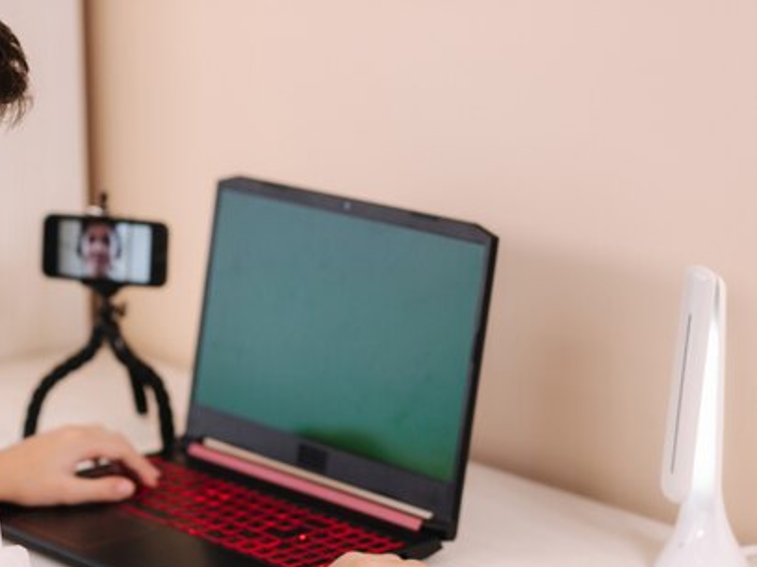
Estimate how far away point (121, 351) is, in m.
1.757
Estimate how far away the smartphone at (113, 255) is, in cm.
173.7
